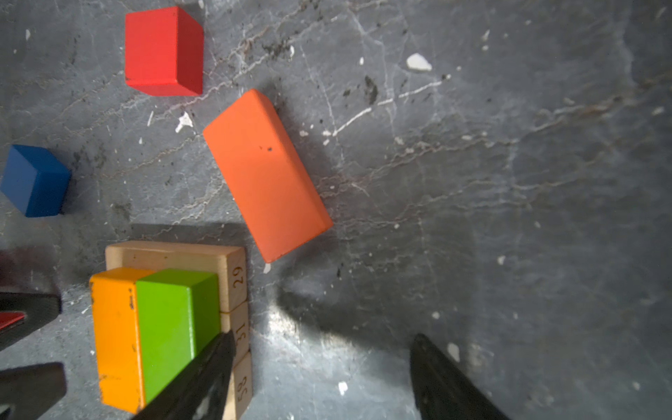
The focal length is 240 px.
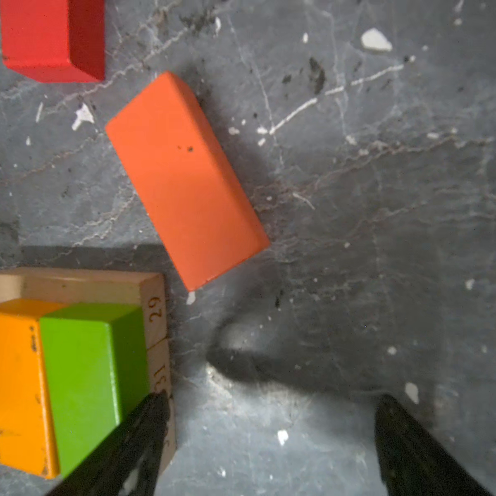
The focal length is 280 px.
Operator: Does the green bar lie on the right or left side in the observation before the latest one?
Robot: left
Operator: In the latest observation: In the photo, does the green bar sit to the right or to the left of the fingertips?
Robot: left
